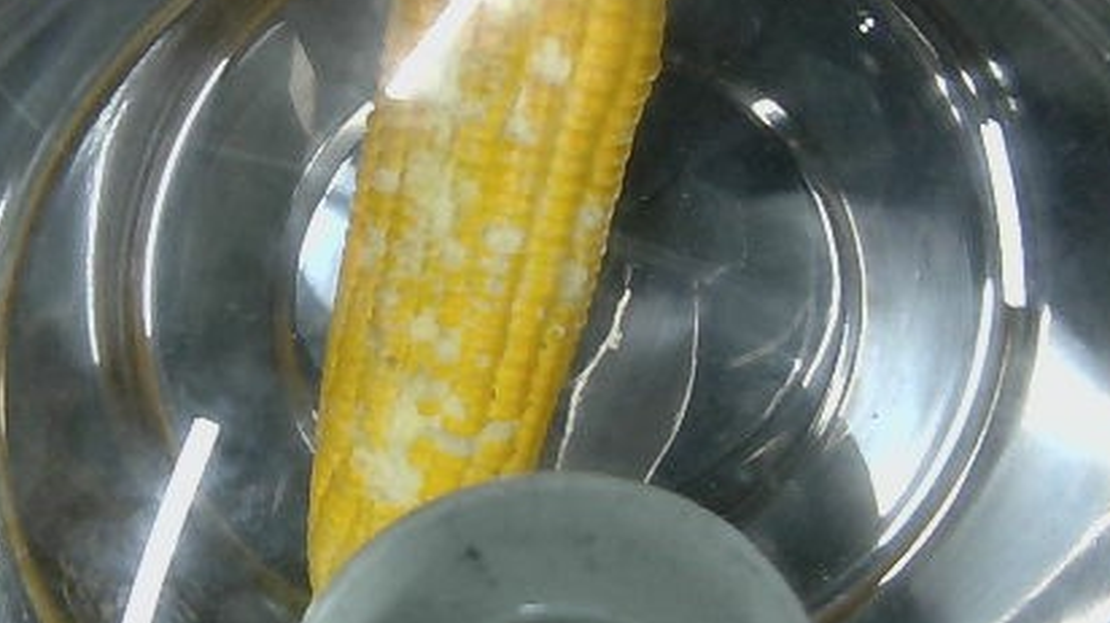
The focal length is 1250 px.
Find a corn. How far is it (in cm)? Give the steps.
Location: (524, 39)
Edges: (353, 215), (599, 263)
Apparent size = sqrt((599 - 353)**2 + (263 - 215)**2) = 251 px
True size ~ 4.8 cm
Depth = focal length * true size / apparent size = 1250 * 4.8 / 251 = 23.9 cm
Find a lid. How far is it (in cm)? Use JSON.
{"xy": [955, 316], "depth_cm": 27.3}
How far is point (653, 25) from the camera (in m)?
0.225
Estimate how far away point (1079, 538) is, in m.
0.248
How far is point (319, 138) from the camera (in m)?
0.275
